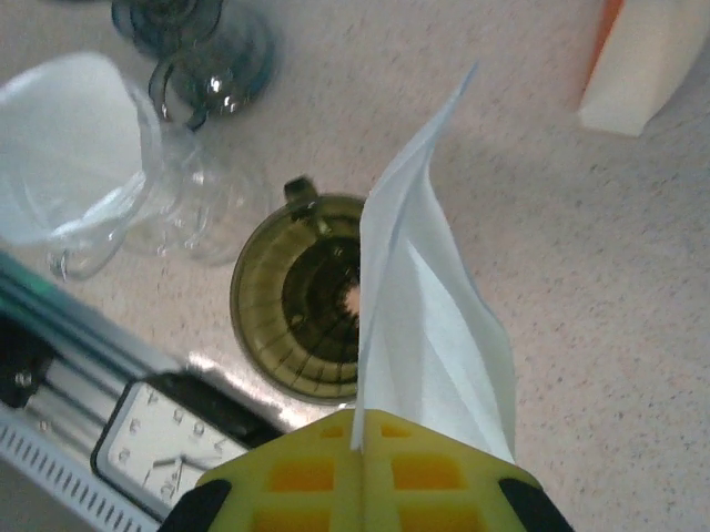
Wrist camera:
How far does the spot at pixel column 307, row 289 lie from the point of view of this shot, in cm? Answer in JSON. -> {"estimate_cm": 26.2}
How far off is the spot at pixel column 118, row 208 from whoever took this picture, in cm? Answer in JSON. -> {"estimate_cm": 22.8}
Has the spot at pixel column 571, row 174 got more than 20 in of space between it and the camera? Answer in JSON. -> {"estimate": false}
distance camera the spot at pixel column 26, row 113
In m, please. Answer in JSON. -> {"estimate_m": 0.237}
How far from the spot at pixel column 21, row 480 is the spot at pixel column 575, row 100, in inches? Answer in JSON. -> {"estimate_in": 24.7}
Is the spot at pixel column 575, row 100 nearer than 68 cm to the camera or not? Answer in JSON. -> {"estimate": true}
